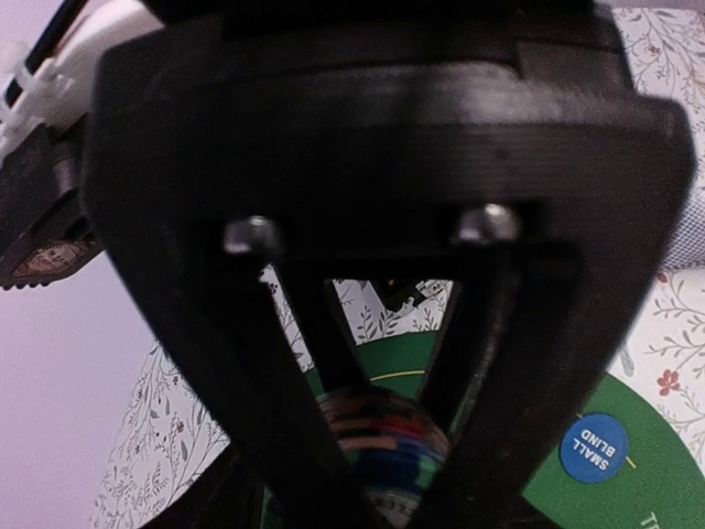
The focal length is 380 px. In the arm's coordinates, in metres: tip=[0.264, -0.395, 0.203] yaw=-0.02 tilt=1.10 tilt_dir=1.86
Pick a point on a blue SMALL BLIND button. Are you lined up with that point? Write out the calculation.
Blue SMALL BLIND button: pixel (596, 443)
Where the gripper would land, going straight down: (491, 455)
Offset right in the image ≈ 0.076 m
Offset up in the image ≈ -0.005 m (measured in the arm's xy plane; from this camera angle, the point appears above the landing spot)
Image right, in the arm's axes = (cos(yaw), sin(yaw)) = (cos(-0.02), sin(-0.02)) = (1.000, -0.020)
Image up, in the arm's axes = (-sin(yaw), cos(yaw)) = (0.020, 1.000)
Move = offset right · image right + offset up · image up = 0.076 · (1.000, -0.020) + (-0.005) · (0.020, 1.000) = (0.076, -0.007) m
Goal = tip + move = (0.264, -0.395) + (0.076, -0.007) = (0.340, -0.402) m
Length of the move = √(0.076² + (-0.007)²) = 0.076 m
Lined up (within 0.02 m)? 0.076 ≥ 0.02, so no
